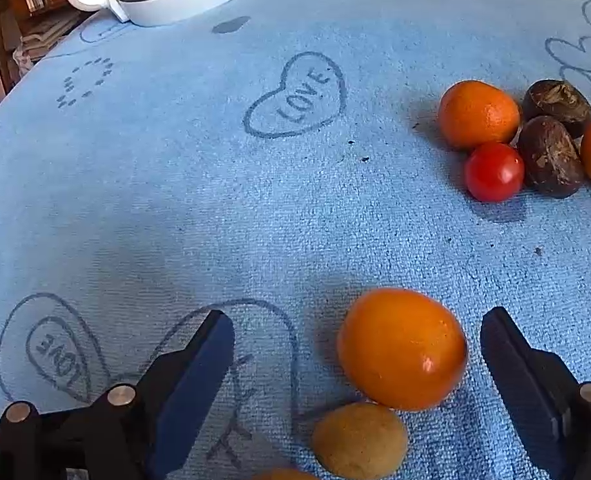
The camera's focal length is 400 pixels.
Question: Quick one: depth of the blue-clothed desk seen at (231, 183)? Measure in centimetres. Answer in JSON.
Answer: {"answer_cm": 19.2}

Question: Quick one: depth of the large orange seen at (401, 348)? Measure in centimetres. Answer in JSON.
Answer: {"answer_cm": 10.6}

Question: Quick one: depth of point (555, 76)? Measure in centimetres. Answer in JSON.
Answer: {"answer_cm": 20.6}

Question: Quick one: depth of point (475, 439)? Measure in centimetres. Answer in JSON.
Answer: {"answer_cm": 11.0}

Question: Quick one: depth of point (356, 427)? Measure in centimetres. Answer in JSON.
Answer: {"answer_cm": 10.4}

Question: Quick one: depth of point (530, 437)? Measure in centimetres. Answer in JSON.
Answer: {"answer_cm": 6.7}

